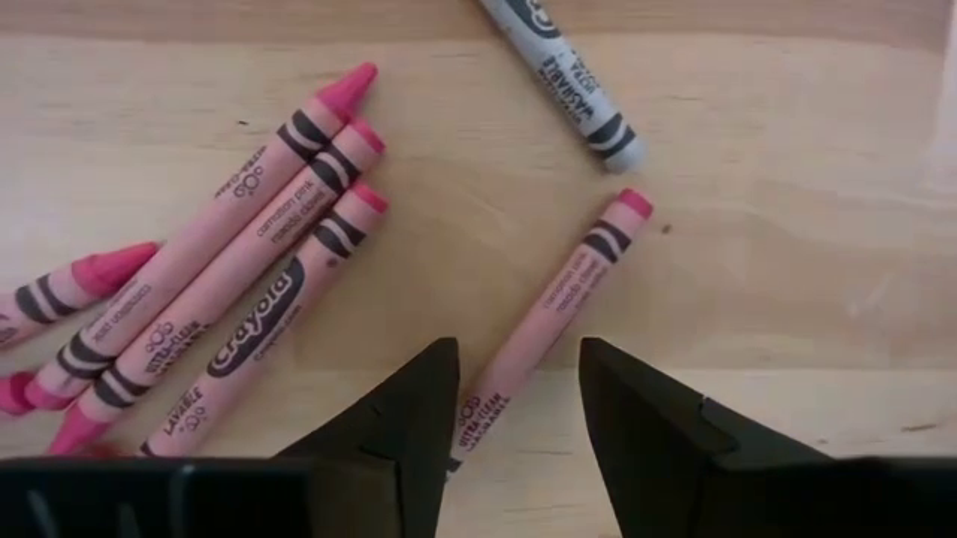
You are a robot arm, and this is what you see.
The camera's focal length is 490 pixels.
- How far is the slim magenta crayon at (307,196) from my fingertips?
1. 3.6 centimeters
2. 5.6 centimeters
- 2
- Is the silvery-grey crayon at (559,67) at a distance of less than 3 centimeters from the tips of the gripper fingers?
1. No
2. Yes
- 1
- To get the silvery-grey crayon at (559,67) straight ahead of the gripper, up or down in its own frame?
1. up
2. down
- 1
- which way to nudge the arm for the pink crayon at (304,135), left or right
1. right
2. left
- 2
